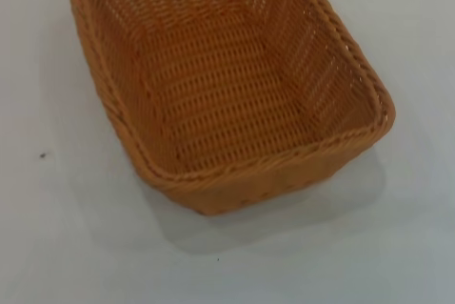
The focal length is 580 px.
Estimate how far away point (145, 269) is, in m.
0.459
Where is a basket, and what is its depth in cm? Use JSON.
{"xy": [239, 98], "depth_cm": 54.2}
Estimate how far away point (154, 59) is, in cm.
56.0
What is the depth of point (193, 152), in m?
0.508
